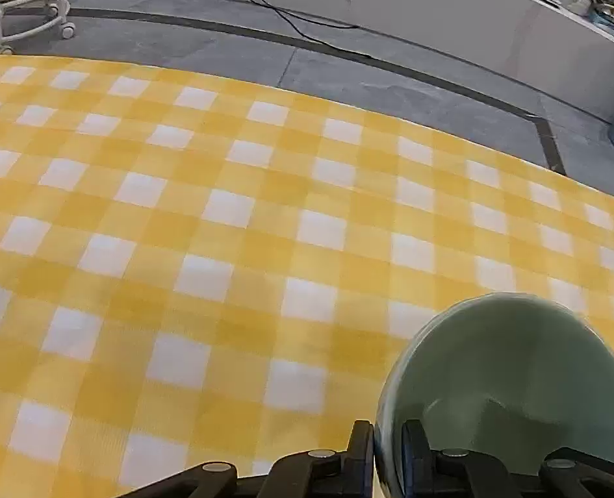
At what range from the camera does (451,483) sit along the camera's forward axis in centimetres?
9.1

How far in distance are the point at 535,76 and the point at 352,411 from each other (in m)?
1.565

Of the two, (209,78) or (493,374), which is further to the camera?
(209,78)

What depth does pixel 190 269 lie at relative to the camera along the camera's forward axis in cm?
28.4

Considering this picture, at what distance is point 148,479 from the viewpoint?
0.204 meters

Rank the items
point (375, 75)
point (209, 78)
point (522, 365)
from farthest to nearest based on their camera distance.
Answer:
point (375, 75), point (209, 78), point (522, 365)

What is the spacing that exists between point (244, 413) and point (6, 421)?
0.130 metres

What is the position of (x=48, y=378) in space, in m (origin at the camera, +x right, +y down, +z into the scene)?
(-0.140, 0.061, 0.225)

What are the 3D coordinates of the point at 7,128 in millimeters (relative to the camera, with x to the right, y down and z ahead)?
(-249, -105, 336)

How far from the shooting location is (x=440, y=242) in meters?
0.335

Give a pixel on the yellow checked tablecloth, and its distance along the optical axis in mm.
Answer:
[145,248], 287 mm

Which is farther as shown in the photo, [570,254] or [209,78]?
[209,78]

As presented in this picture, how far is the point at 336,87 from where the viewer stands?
47.07 inches

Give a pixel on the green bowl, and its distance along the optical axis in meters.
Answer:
(512,391), 0.165 meters

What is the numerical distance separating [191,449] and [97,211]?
16.7cm

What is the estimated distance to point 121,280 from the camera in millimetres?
270

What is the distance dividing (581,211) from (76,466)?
1.459ft

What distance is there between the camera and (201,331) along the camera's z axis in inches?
10.20

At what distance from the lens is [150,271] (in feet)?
0.910
